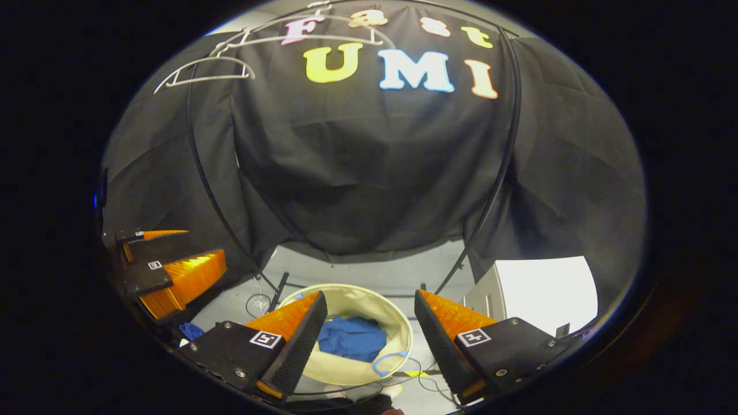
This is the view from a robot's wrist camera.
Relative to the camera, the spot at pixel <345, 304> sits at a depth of 605 millimetres.
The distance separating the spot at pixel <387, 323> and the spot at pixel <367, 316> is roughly 90 millimetres.
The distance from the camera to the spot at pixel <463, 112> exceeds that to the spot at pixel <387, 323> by 145 millimetres.
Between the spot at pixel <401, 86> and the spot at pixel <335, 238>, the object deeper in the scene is the spot at pixel <335, 238>.
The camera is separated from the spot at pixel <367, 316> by 601 millimetres.
